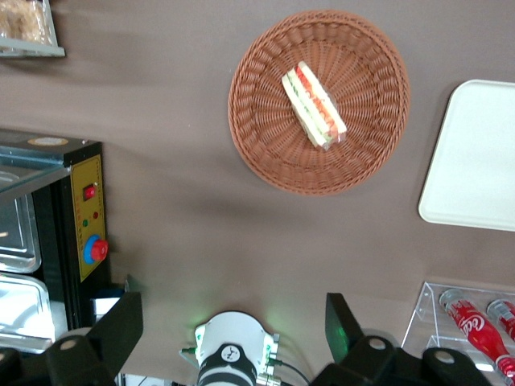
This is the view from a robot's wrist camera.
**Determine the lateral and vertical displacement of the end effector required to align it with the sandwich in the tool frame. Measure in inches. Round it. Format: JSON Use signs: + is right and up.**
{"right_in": 4, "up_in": 5}

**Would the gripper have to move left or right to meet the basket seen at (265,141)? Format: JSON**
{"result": "right"}

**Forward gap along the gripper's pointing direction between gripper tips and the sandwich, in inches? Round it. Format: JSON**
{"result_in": 13}

